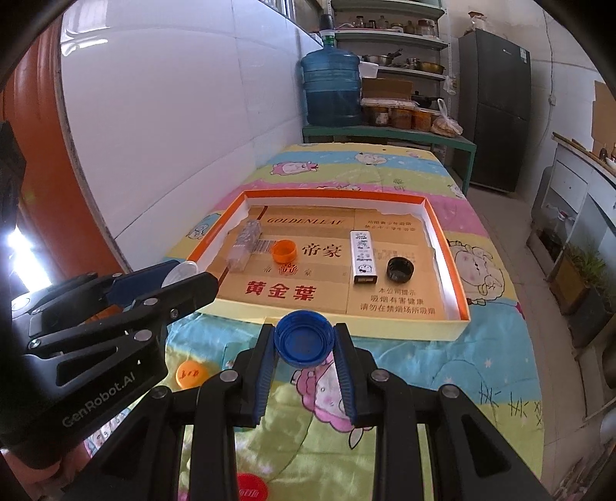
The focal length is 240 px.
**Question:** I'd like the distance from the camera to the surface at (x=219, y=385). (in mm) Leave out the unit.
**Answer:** 71

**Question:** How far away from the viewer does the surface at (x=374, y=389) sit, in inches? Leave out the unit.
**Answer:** 2.9

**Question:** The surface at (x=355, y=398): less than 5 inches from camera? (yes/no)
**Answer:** yes

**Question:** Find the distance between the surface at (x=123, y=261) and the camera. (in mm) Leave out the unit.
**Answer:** 257

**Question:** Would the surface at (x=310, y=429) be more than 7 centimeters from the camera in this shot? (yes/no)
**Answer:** yes

